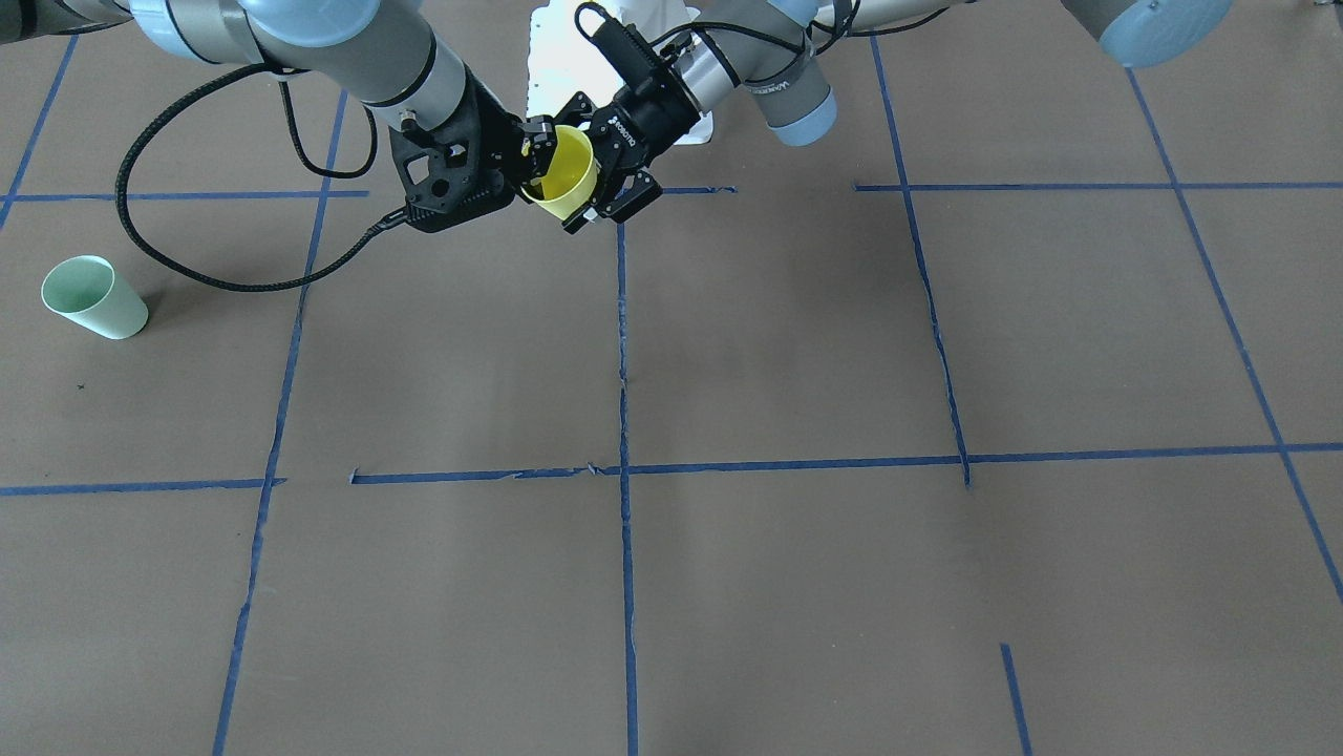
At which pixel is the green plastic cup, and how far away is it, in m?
(87, 288), 0.850 m
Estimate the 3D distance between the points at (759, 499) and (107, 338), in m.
0.797
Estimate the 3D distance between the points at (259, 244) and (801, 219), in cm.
71.2
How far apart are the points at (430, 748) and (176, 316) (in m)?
0.602
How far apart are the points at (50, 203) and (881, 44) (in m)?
1.189
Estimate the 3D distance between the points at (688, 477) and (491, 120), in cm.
43.9
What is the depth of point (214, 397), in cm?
84.8
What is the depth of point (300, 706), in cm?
72.3
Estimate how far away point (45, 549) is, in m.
0.773
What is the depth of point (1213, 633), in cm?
78.4
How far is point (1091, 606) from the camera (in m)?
0.791
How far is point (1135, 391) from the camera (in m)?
0.910
